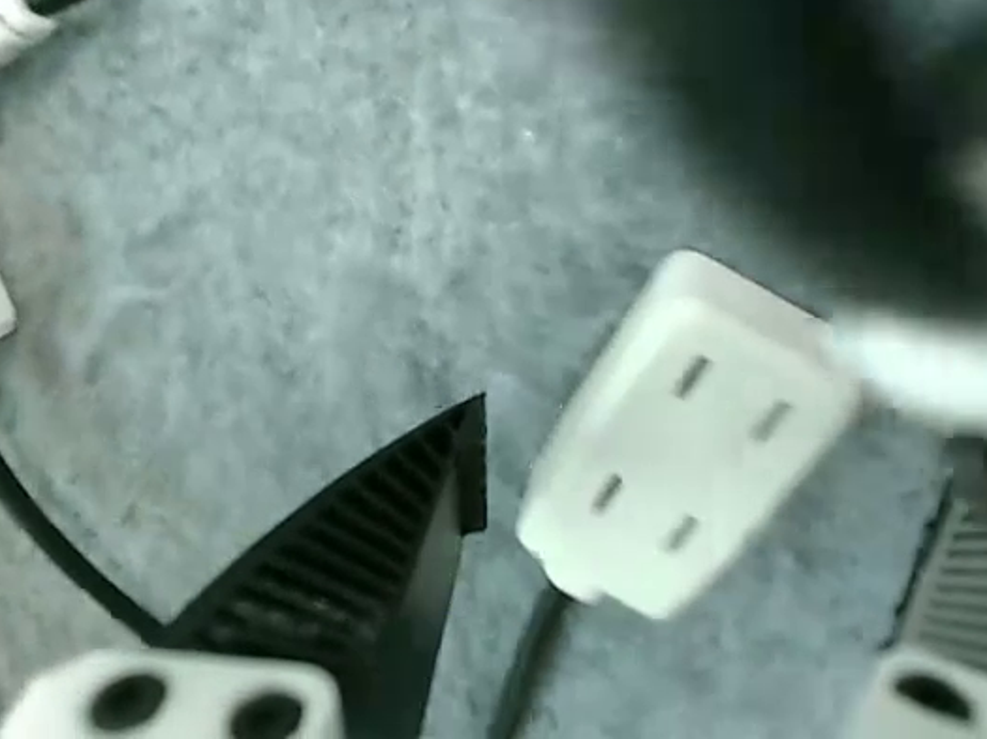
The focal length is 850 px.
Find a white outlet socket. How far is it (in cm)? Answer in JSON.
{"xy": [683, 431], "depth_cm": 11.1}
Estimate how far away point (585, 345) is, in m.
0.129
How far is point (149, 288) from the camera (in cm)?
14.0
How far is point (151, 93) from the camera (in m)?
0.128
